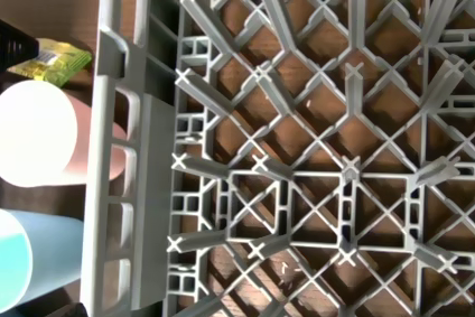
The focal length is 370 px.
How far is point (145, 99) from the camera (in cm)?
27.1
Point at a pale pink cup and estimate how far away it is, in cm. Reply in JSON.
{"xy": [36, 132], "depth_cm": 25.7}
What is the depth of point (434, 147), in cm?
27.3
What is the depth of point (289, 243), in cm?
28.7
